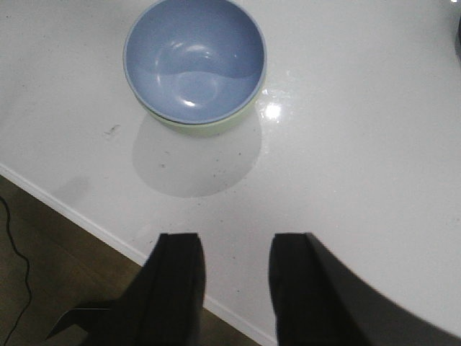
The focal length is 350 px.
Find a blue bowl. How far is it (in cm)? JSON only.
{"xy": [194, 53], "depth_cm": 39.4}
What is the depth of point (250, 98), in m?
0.329
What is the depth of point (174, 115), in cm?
37.1
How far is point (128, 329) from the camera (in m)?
0.078
